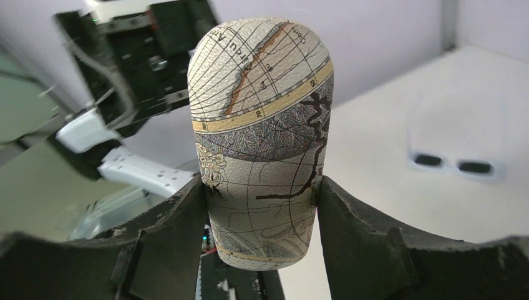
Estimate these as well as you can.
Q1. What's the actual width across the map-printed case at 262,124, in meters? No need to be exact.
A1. 0.06 m.

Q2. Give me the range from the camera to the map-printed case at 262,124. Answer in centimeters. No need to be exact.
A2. 11 cm.

